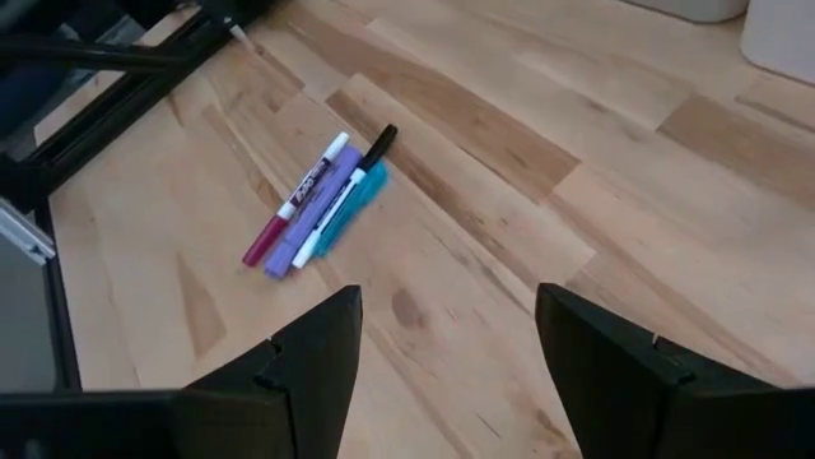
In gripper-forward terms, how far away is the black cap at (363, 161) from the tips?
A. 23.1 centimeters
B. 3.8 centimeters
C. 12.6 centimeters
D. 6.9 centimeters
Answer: A. 23.1 centimeters
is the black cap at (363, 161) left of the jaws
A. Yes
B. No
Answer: A. Yes
